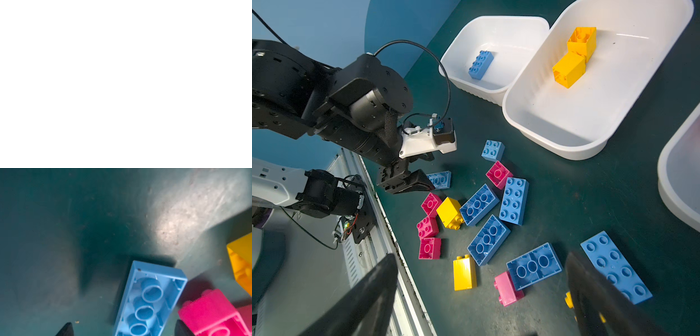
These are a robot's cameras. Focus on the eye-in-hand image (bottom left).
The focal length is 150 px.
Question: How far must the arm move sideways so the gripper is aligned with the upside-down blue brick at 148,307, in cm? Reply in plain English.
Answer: 1.8 centimeters to the right to line up with the upside-down blue brick at 148,307.

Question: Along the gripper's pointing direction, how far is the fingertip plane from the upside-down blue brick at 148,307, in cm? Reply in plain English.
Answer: 1.0 centimeters in the pointing direction.

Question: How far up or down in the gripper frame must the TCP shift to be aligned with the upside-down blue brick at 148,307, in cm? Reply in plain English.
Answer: A correction of 0.5 centimeters up.

